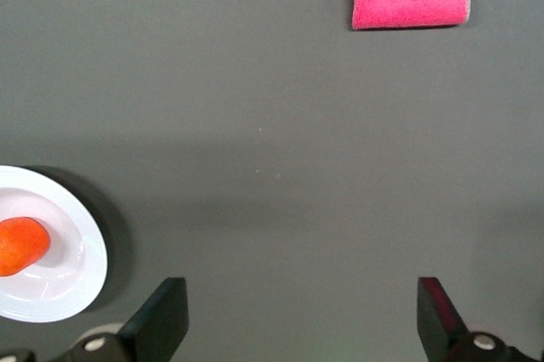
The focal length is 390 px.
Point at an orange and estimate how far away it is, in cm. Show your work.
Location: (20, 241)
Edge pixels: (21, 217), (21, 270)
Size in the image = 270 − 217 = 53 px
Actual size ≈ 6.4 cm
Depth = focal length × actual size ÷ size in the image = 390 × 6.4 ÷ 53 = 47.1 cm
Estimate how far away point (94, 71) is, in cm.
45.0
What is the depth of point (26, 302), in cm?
51.4
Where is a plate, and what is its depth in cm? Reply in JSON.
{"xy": [61, 283], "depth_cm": 51.2}
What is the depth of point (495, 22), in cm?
42.3
